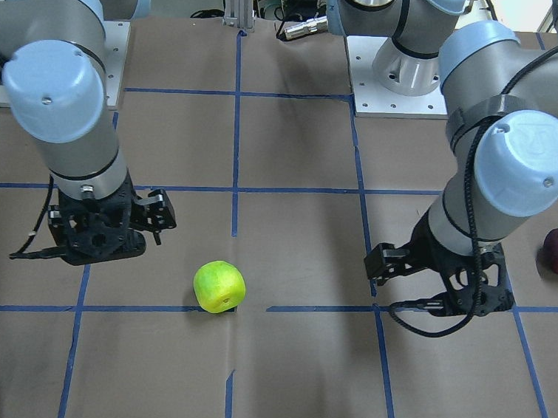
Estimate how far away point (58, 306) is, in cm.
83.8
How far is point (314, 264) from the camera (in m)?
0.900
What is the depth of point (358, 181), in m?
0.991
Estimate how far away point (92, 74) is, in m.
0.446
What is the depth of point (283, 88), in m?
1.101
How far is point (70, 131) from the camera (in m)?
0.448
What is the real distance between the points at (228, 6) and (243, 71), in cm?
15.6
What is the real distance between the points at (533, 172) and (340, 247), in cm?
54.0
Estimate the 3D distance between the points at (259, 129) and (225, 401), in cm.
53.7
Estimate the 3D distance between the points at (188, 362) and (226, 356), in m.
0.059
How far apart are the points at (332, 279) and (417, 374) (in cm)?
20.3
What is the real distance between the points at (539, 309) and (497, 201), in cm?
54.7
